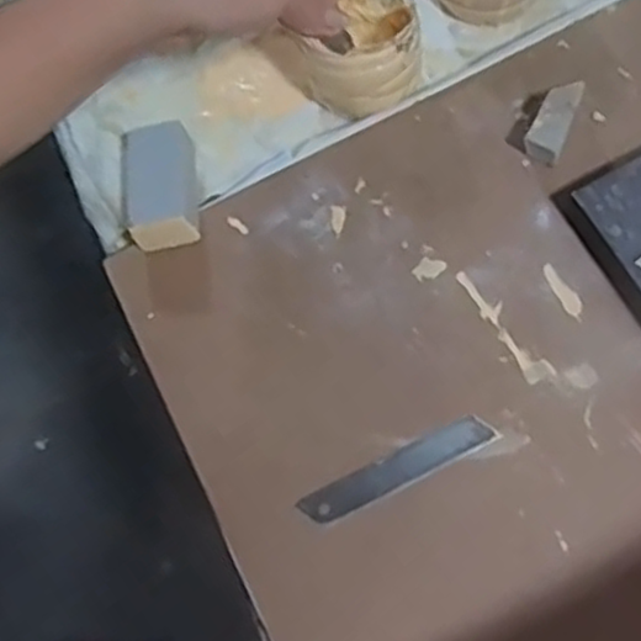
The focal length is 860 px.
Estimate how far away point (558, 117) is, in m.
0.459
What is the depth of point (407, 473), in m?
0.418
